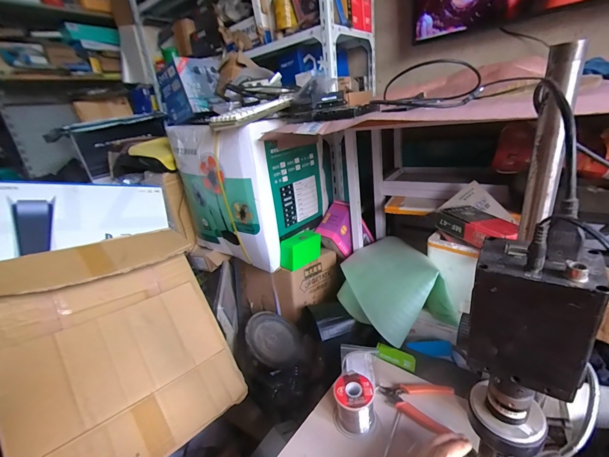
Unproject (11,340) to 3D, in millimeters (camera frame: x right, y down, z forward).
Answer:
(-574, 219, 566)

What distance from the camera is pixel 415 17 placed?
1.079 m

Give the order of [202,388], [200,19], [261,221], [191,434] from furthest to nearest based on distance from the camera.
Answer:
[200,19] > [261,221] > [202,388] > [191,434]

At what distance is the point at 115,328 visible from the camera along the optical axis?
2.182ft

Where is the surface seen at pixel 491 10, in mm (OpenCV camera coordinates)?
(636, -740, 979)

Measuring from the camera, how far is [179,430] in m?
0.606

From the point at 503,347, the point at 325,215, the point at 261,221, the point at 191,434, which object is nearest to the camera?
the point at 503,347

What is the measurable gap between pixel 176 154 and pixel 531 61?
131.3 cm

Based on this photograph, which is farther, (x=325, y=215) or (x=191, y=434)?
(x=325, y=215)

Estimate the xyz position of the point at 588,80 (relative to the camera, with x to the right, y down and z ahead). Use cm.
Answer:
(52.9, -27.5, 53.8)

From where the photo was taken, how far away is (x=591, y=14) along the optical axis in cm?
87.6

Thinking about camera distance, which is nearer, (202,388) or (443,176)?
(202,388)

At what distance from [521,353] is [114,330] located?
761mm

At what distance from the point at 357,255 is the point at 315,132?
1.690ft

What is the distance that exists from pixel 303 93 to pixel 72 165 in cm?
155.0

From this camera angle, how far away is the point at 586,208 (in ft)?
2.564

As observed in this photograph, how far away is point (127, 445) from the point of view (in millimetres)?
556

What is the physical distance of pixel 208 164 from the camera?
3.036ft

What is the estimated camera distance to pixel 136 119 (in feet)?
4.679

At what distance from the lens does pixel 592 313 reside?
16.5 centimetres

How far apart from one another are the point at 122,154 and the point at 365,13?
3.917 ft

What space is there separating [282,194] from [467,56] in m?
0.898

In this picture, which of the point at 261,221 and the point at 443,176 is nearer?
the point at 261,221
